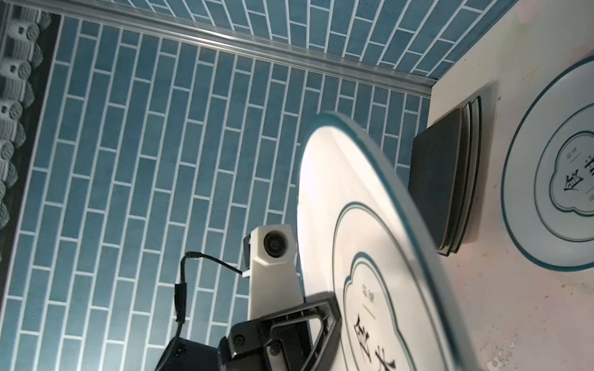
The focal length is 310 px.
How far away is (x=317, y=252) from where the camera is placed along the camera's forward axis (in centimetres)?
17.1

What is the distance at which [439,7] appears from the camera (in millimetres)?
498

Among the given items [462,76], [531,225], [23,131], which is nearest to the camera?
[531,225]

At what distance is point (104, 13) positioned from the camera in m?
0.767

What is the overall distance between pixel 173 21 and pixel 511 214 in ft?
2.488

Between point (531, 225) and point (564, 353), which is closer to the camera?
point (564, 353)

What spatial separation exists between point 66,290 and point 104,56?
0.481 metres

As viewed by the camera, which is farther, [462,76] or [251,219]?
[251,219]

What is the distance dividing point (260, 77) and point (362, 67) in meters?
0.242

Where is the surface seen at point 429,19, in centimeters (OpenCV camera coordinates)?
(23.8, -27.4, 53.2)

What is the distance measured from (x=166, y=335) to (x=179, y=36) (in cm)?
62.2

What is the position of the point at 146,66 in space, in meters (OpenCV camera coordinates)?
(-0.324, -0.244, 0.771)

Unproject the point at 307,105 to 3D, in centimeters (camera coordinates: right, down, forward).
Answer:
(3.2, -17.5, 75.1)

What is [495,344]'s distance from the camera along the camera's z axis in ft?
1.058

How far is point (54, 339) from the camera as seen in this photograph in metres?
0.717

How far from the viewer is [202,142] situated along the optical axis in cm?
75.0

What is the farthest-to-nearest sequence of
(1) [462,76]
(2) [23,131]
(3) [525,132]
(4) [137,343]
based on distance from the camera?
(2) [23,131] > (4) [137,343] > (1) [462,76] > (3) [525,132]

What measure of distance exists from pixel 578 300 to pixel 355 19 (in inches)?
21.29

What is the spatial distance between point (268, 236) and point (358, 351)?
0.450ft

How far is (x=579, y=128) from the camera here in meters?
0.261

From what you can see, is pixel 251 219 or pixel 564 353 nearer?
pixel 564 353

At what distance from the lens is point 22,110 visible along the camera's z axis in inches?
30.21

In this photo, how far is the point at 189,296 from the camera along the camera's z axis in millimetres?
717
